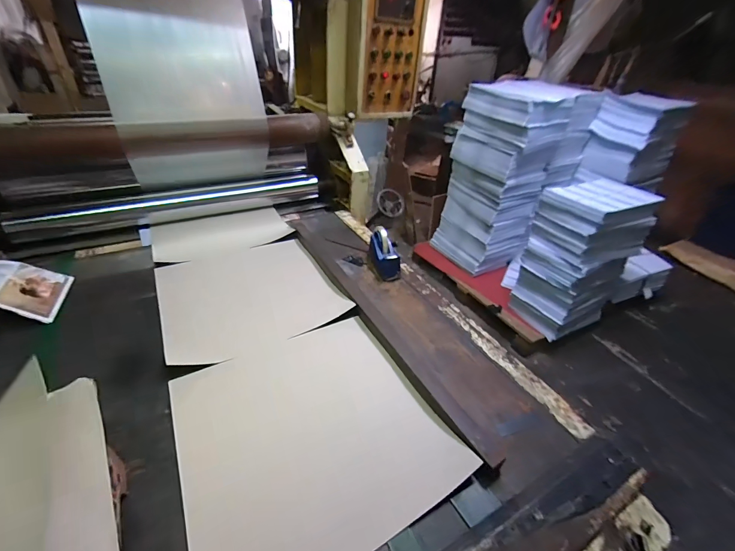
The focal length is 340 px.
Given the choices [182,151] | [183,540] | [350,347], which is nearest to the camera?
[183,540]

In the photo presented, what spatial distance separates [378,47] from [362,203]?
585mm

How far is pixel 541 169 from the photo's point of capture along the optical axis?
6.901 feet

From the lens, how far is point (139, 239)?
1.149 m

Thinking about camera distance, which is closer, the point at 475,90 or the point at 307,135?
the point at 307,135

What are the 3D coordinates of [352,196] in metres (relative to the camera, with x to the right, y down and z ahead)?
(-0.061, -0.328, 1.399)

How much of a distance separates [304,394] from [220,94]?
97.7 centimetres

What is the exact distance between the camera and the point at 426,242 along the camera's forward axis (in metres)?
2.653

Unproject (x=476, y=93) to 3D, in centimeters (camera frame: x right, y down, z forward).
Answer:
(63.8, -106.4, 195.8)

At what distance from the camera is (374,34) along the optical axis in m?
1.241

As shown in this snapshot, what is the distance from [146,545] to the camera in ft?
1.555

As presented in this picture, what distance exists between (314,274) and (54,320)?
641 millimetres

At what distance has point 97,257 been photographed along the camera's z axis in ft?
3.456

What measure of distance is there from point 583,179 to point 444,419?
2.414 meters

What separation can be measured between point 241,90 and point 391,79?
605 mm

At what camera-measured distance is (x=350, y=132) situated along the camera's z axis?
1.334m

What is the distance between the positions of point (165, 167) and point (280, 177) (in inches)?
16.48

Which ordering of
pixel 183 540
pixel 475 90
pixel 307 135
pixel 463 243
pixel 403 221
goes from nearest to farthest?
pixel 183 540 → pixel 307 135 → pixel 475 90 → pixel 463 243 → pixel 403 221

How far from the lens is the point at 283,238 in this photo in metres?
1.196

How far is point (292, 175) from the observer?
4.676ft

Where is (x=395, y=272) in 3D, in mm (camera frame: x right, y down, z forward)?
(85, -8, 1024)

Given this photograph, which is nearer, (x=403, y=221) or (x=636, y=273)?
(x=636, y=273)

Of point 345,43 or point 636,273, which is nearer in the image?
point 345,43
